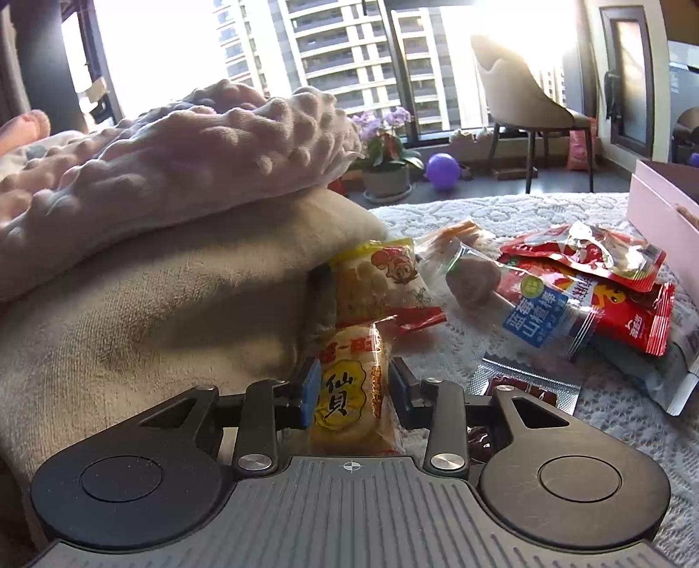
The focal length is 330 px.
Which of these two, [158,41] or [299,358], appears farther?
[158,41]

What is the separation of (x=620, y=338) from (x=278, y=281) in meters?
0.185

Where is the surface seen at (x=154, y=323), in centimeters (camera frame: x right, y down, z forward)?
(-6.0, 1.0, 8.7)

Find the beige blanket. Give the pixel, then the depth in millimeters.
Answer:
(174,306), 95 millimeters

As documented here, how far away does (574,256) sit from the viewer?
0.183 metres

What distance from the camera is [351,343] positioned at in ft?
0.542

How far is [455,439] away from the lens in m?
0.068

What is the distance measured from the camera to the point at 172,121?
0.096 meters

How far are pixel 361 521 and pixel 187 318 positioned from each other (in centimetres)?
8.6

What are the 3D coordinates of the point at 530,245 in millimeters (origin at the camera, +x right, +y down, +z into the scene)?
(135, -32, 217)

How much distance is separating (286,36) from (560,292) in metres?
2.318

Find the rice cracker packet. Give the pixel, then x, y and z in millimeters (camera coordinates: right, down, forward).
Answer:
(349, 389), at (0, 46, 145)

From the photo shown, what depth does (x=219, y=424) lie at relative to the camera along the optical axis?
0.086m

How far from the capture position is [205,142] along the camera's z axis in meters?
0.102

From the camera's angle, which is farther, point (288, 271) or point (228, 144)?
point (288, 271)

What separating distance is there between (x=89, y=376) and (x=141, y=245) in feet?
0.160

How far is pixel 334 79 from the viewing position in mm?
1843

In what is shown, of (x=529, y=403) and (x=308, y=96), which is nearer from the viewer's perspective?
(x=529, y=403)

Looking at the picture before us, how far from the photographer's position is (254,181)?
120mm
